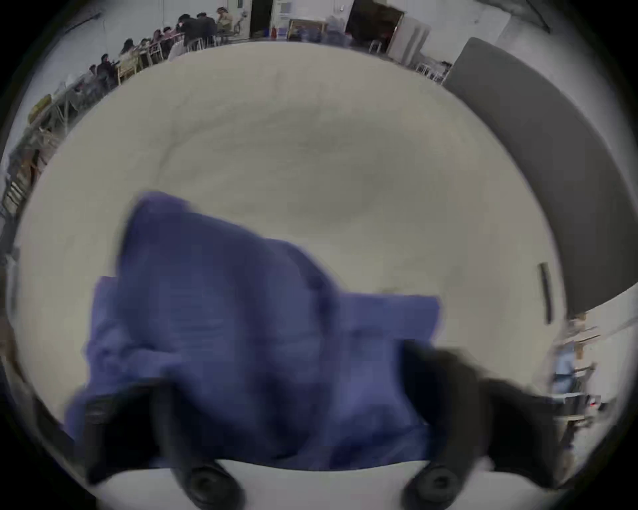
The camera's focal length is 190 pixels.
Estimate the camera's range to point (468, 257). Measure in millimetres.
178 mm from the camera.
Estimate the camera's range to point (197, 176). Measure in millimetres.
147 mm from the camera.
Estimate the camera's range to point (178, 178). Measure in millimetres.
143 mm from the camera.
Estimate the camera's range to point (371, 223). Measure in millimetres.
162 mm from the camera.
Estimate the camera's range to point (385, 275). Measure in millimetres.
150 mm from the camera.
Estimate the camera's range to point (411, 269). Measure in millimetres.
156 mm from the camera.
